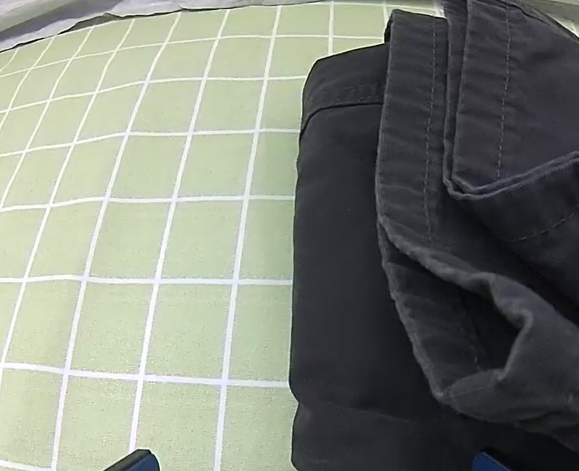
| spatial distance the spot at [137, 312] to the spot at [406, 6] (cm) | 29 |
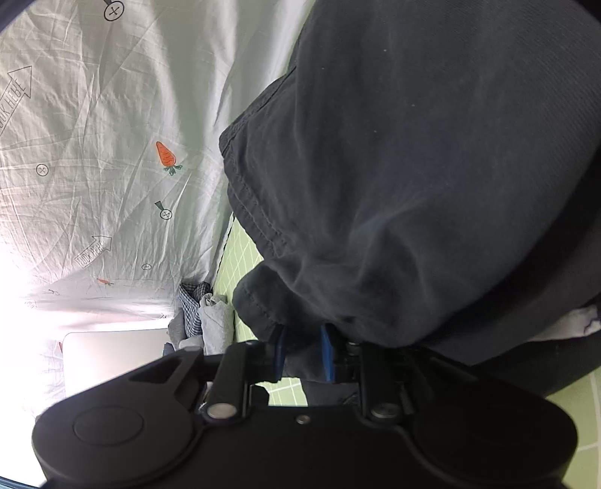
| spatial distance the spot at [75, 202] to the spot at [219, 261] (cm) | 37 |
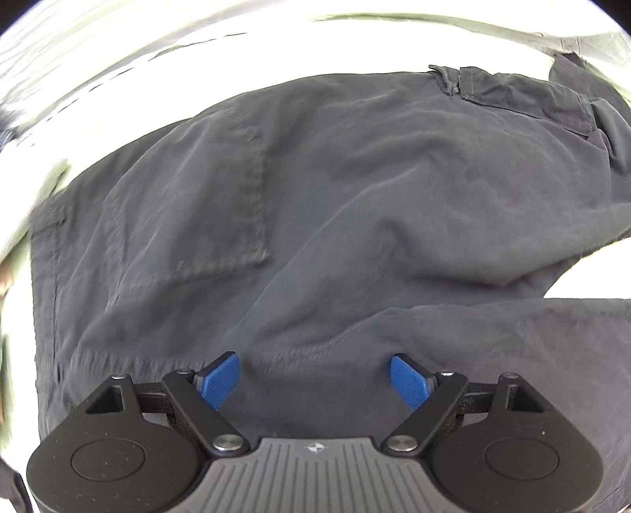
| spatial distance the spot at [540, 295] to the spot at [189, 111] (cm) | 33 |
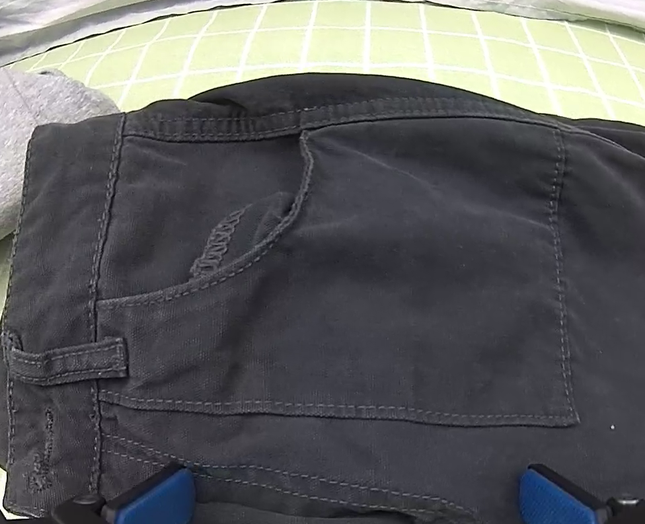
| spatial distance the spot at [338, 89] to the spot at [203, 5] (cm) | 23 |
